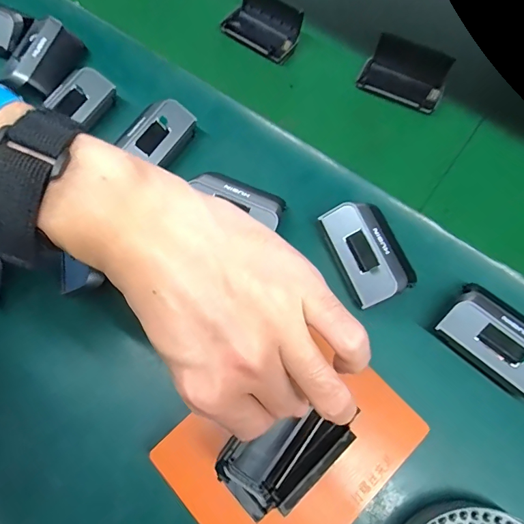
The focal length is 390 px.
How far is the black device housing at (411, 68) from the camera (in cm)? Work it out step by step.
Endpoints: (365, 62), (443, 92)
Real span ≈ 7.5 cm
Span in the image = √((443 - 365)² + (92 - 62)²) = 84 px
Distance = focal length · real span / span in the image = 390 · 7.5 / 84 = 34.8 cm
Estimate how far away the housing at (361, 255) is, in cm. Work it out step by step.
Endpoints: (340, 204), (390, 297)
Real span ≈ 7.8 cm
Span in the image = √((390 - 340)² + (297 - 204)²) = 106 px
Distance = focal length · real span / span in the image = 390 · 7.8 / 106 = 28.7 cm
